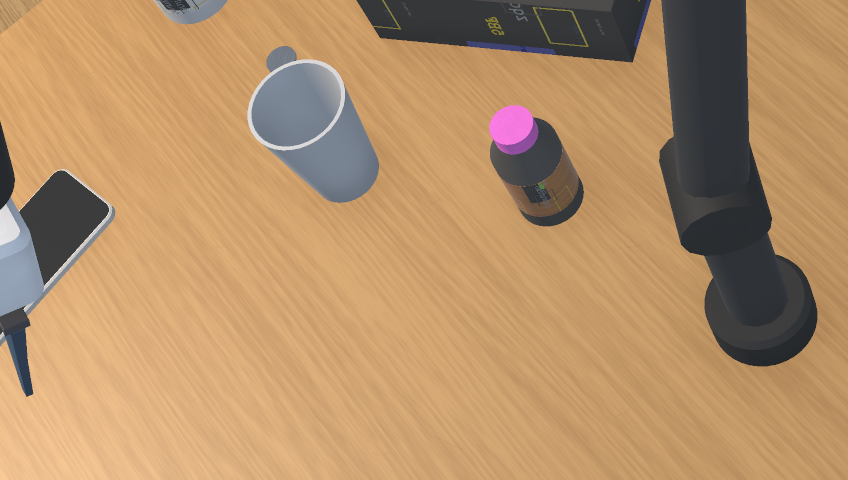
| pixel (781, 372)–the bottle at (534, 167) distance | 0.21 metres |
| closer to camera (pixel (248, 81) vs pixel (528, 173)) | Pixel (528, 173) |
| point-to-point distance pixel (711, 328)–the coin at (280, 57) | 0.44 metres |
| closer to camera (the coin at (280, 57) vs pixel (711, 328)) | Pixel (711, 328) |
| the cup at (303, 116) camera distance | 1.29 metres |
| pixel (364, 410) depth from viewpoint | 1.22 metres |
